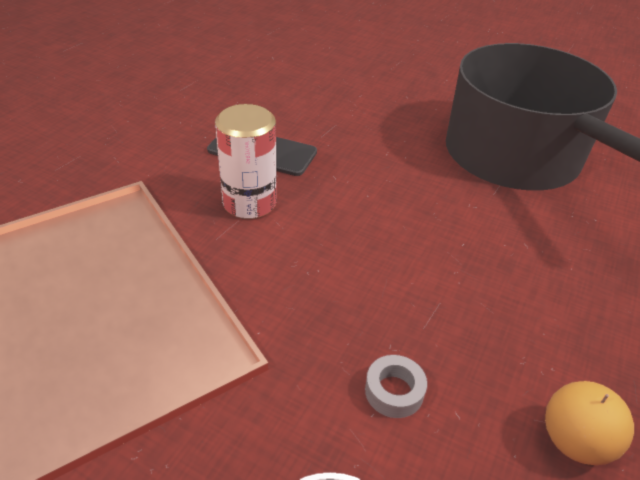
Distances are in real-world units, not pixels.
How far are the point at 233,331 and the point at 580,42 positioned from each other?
0.945m

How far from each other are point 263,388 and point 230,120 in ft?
0.945

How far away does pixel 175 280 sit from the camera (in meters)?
0.607

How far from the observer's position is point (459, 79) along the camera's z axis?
754 millimetres

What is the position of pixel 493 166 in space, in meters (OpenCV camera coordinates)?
(0.227, -0.096, 0.748)

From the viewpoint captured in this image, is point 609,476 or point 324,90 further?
point 324,90

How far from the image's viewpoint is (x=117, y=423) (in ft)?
1.587

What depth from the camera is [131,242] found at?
0.646m

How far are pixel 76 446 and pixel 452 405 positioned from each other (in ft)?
1.057

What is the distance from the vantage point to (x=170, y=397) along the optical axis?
1.653 ft

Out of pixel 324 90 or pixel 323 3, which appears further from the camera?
pixel 323 3

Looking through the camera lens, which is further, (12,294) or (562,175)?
(562,175)

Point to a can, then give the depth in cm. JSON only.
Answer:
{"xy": [247, 160], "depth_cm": 62.7}

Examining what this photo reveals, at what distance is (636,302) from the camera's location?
0.616 metres

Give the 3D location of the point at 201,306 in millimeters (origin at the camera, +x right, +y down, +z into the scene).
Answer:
(-121, 68, 582)

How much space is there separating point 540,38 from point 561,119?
1.745 feet

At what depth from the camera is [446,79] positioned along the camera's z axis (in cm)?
97.9

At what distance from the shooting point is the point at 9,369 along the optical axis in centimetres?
51.8
